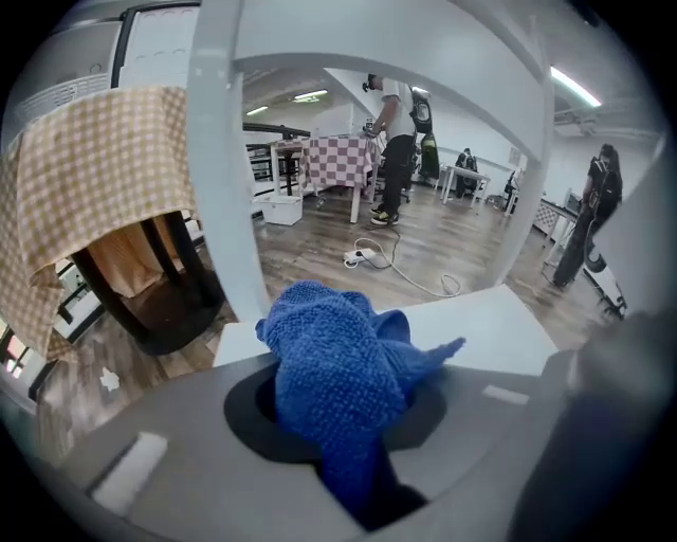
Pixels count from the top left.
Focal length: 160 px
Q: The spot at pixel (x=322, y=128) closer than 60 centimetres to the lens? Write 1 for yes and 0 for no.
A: 0
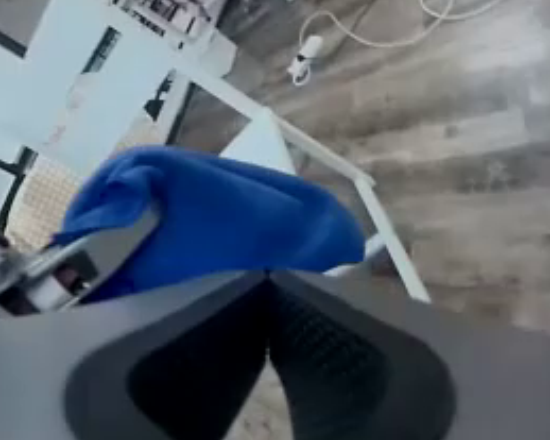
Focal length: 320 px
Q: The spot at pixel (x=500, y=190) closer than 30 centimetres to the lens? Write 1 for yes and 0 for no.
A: 0
